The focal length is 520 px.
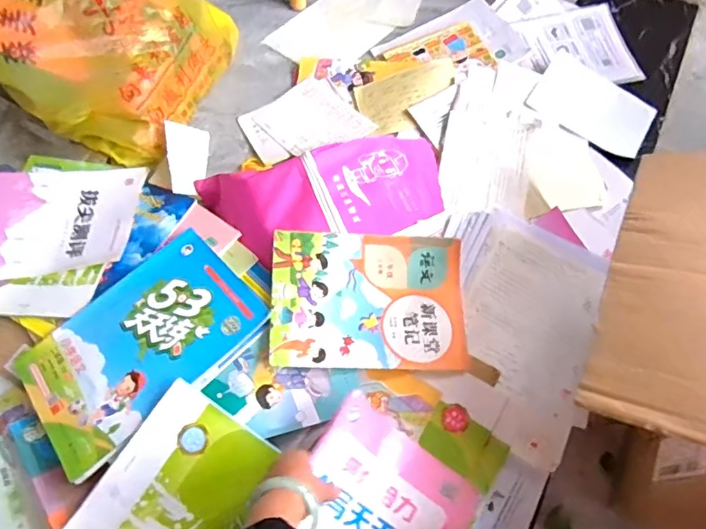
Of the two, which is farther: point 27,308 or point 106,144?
point 106,144

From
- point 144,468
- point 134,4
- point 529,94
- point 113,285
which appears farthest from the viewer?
point 529,94

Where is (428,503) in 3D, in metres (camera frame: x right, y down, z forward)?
(0.087, 0.274, 0.597)

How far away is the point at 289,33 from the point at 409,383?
0.79 m

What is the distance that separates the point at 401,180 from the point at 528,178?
0.23m

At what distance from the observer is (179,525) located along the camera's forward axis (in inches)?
22.63

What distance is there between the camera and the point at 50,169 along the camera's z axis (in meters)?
0.89

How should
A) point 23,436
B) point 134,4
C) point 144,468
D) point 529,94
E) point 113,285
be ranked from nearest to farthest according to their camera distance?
1. point 144,468
2. point 23,436
3. point 113,285
4. point 134,4
5. point 529,94

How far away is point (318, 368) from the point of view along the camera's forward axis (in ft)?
2.12

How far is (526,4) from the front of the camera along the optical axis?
1.05 meters

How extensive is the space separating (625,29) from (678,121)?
0.23 metres

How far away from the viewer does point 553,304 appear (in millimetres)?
747

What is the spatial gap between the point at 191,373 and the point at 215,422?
72 millimetres

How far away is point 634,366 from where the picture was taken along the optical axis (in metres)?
0.44

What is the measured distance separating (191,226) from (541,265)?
1.704 ft

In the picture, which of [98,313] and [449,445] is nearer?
[449,445]

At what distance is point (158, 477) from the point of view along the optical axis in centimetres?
59.0

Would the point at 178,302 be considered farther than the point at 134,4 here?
No

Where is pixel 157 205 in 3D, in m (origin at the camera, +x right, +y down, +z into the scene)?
(-0.313, -0.094, 0.830)

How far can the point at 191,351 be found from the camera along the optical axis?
0.66m

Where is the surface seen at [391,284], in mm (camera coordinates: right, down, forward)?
(53, 28, 714)

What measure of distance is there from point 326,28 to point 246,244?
594mm

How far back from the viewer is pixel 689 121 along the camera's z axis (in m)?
0.99
